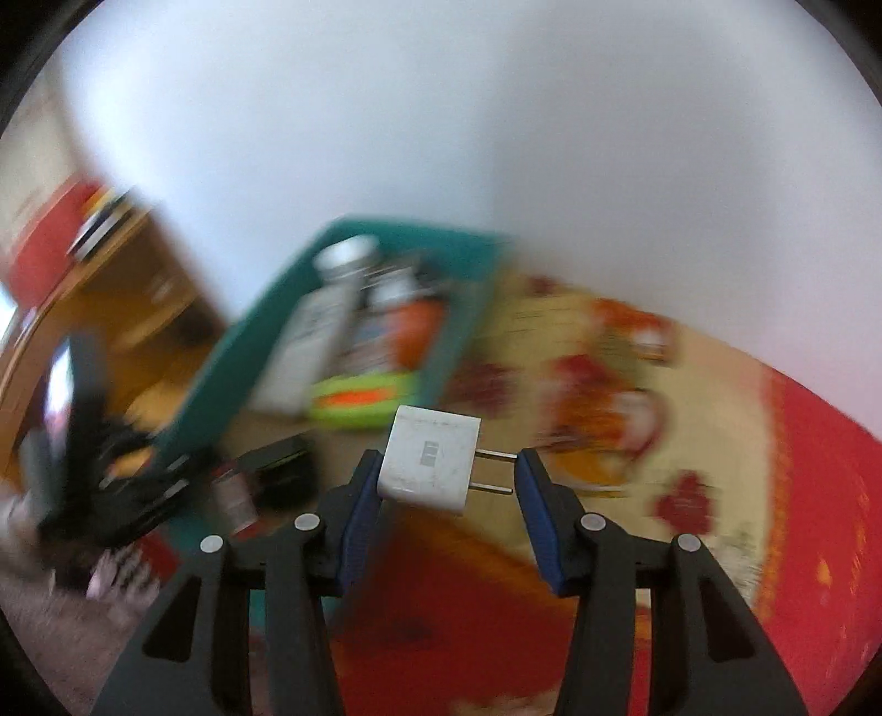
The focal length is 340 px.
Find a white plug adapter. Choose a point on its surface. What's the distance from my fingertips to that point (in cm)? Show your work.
Where the fingertips would meet: pixel (449, 462), depth ≈ 12.9 cm
White plug adapter: pixel (430, 451), depth ≈ 10.5 cm
Forward = object depth - fingertip depth = 10.5 - 12.9 = -2.4 cm
Right of the fingertips ≈ -0.6 cm
Down from the fingertips ≈ -1.1 cm
Total distance = sqrt(forward^2 + right^2 + down^2) = sqrt((-2.4)^2 + (-0.6)^2 + (-1.1)^2) = 2.7 cm
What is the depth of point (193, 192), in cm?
46.4
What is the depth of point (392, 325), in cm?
29.8
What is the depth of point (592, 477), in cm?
21.3
